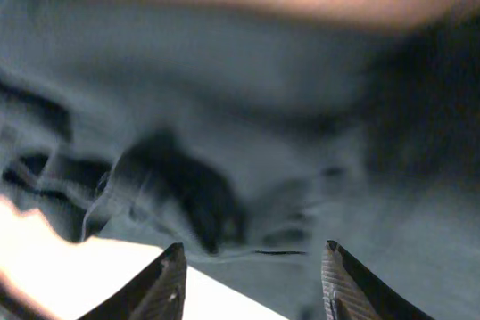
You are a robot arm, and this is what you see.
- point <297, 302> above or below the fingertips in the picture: below
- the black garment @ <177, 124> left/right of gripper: left
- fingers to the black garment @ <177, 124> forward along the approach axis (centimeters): 8.3
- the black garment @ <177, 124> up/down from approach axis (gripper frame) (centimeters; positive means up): 2.2
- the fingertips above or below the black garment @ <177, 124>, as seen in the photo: below
